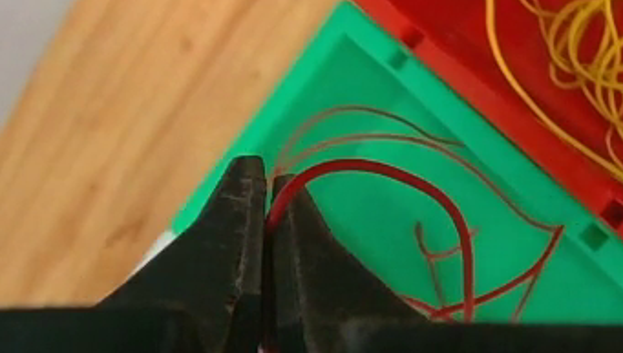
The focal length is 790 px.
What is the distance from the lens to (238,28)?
0.417 meters

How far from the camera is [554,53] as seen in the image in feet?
1.010

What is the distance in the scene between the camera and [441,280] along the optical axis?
351 mm

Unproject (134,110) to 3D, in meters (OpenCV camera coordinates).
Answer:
(-0.103, -0.039, 0.452)

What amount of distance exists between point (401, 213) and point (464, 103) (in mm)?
102

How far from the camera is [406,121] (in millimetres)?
342

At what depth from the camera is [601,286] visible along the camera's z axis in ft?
1.045

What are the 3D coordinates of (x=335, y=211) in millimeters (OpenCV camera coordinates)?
(11, 15, 378)

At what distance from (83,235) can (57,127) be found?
0.233ft

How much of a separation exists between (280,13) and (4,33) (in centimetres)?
18.4

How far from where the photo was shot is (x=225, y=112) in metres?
0.418

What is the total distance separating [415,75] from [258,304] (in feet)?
0.663

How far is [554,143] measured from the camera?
251 mm

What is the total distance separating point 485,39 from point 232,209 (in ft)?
0.765

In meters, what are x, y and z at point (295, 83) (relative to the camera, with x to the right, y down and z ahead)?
(-0.007, -0.036, 0.302)

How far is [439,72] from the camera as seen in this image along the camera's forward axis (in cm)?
27.1

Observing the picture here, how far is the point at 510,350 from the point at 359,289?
0.057m

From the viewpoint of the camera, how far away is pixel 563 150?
25.0 centimetres
